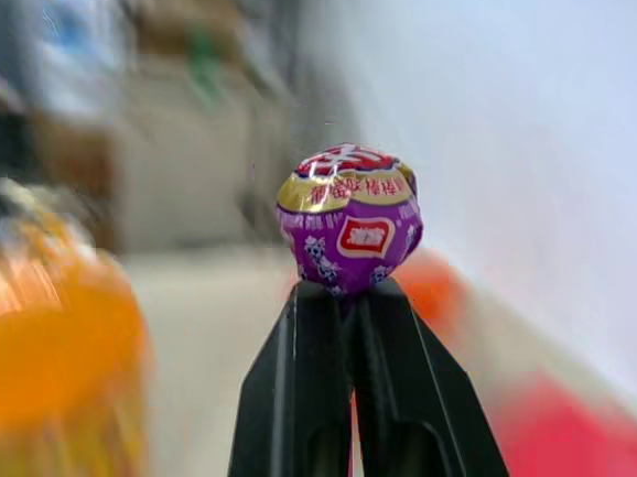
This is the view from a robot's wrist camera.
the purple lollipop z distance from camera: 7.6 centimetres
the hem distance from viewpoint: No hem visible
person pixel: Person not found
